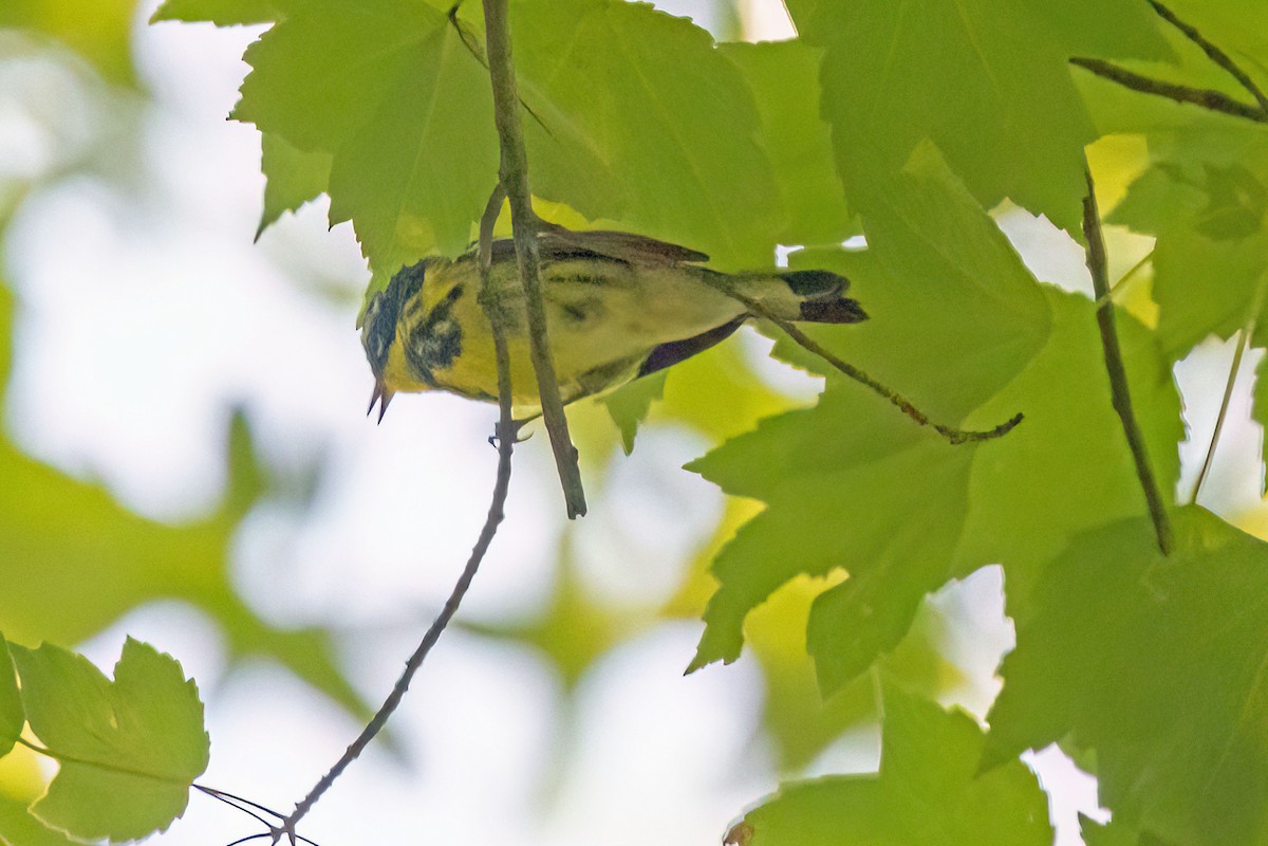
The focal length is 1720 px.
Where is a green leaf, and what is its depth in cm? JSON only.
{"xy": [913, 470], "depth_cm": 38.6}
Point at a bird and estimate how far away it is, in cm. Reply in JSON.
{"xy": [585, 317], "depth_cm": 39.7}
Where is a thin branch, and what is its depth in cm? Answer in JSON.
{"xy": [1121, 372], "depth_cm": 35.8}
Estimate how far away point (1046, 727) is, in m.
0.360
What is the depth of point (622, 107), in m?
0.369
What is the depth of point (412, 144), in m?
0.355
